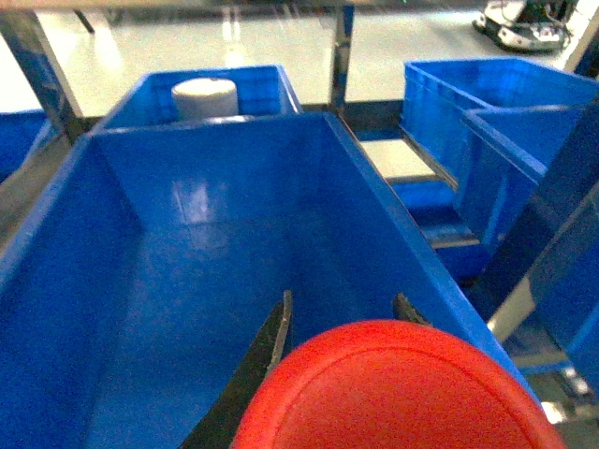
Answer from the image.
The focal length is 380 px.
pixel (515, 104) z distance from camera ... 982mm
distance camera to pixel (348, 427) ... 58mm
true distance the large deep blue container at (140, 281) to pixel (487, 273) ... 434mm
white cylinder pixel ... (203, 96)
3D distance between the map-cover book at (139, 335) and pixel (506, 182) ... no map-cover book in this image
